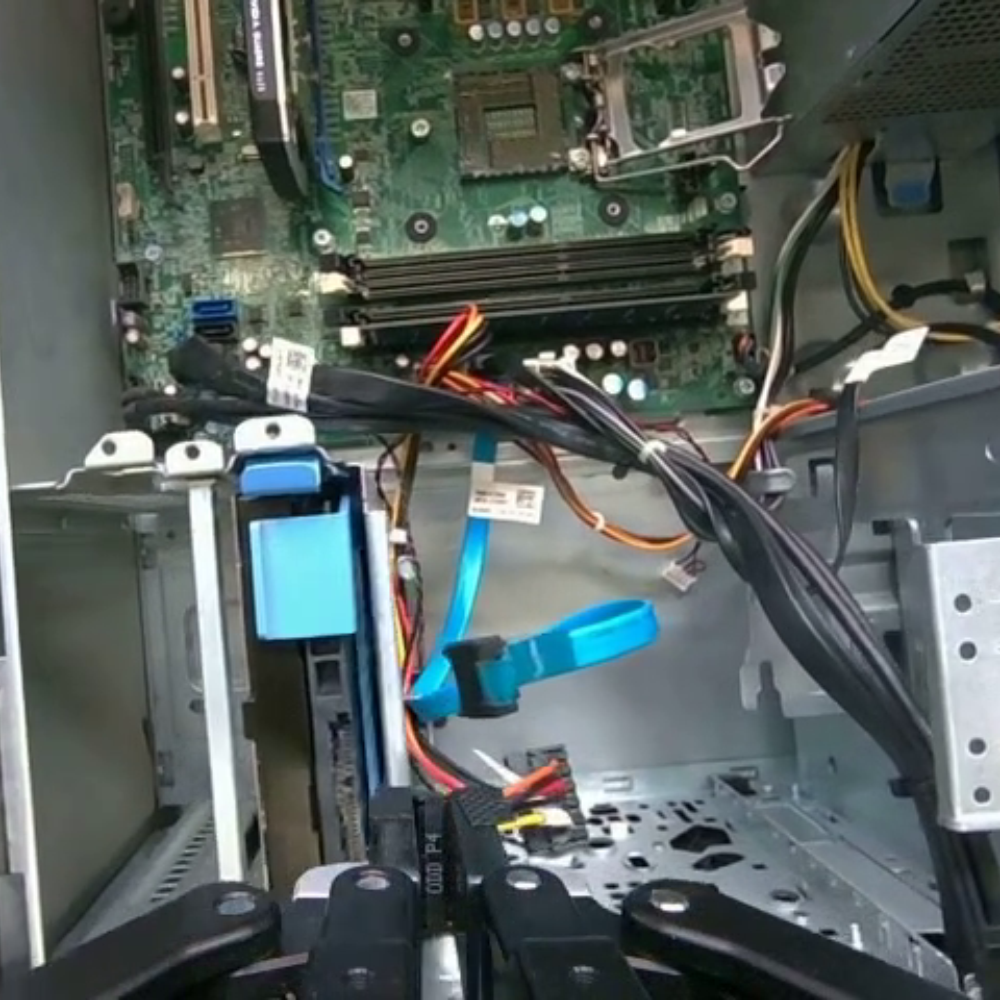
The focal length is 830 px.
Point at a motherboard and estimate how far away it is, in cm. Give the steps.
Pixel: (340, 171)
Edges: (115, 207), (742, 207)
Apparent size = 742 - 115 = 627 px
Actual size ≈ 24.3 cm
Depth = focal length × actual size / apparent size = 830 × 24.3 / 627 = 32.2 cm
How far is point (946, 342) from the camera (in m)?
0.279
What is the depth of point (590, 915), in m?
0.106
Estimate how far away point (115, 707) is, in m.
0.287
